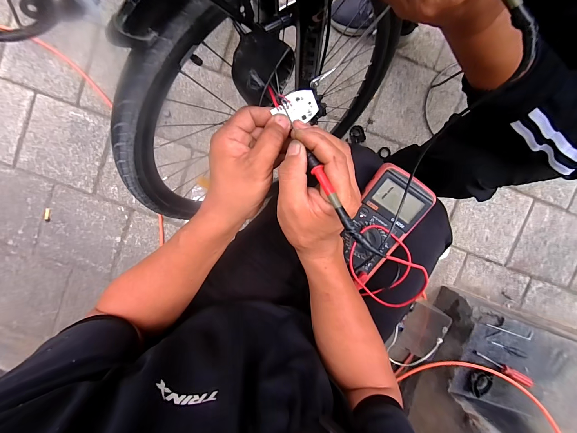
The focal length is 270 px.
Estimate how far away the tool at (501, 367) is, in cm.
73.0
